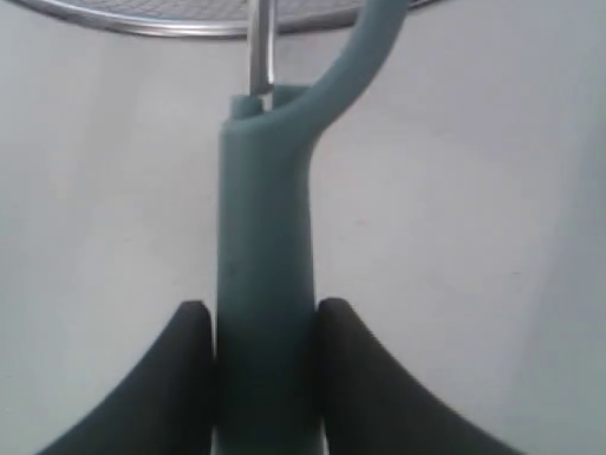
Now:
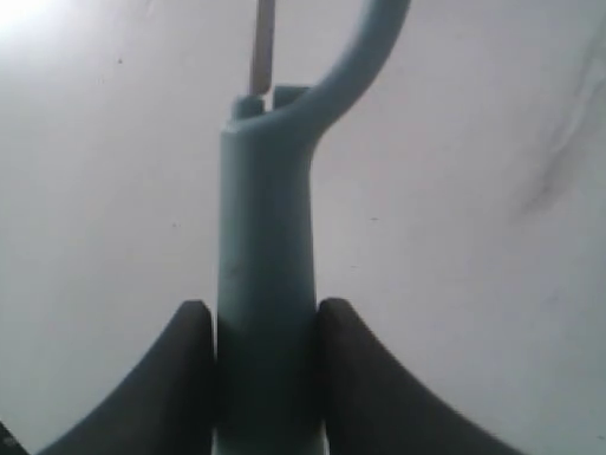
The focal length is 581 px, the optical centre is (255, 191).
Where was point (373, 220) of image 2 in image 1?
[123, 243]
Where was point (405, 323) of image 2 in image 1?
[148, 318]
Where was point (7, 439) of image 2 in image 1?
out of view
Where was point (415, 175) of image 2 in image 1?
[150, 206]
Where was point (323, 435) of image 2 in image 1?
on the gripper
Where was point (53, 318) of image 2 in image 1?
out of view
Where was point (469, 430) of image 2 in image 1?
on the gripper
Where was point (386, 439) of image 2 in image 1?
on the gripper
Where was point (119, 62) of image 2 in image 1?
out of view
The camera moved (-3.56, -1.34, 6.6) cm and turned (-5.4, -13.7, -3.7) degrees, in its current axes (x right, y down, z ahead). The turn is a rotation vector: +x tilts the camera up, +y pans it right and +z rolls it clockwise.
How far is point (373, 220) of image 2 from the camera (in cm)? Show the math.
Match in image 1: (123, 243)
Lens distortion: small
Corrected for the turn = (123, 243) rotated by (5.4, 13.7, 3.7) degrees = (263, 183)
Shift in x = 263 − 373 = -110 px
Pixels from centre = 263 − 255 = 8 px
Depth = (focal length × move right − pixels from centre × move ahead) / shift = (581 × (-3.56) − 8 × 6.6) / (-110) = (-2068.36 − 52.8) / (-110) = -2121.16 / (-110) = 19.3 cm
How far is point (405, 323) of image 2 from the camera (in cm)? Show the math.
Match in image 1: (148, 318)
Lens distortion: small
Corrected for the turn = (148, 318) rotated by (5.4, 13.7, 3.7) degrees = (283, 257)
Shift in x = 283 − 405 = -122 px
Pixels from centre = 283 − 255 = 28 px
Depth = (focal length × move right − pixels from centre × move ahead) / shift = (581 × (-3.56) − 28 × 6.6) / (-122) = (-2068.36 − 184.8) / (-122) = -2253.16 / (-122) = 18.5 cm
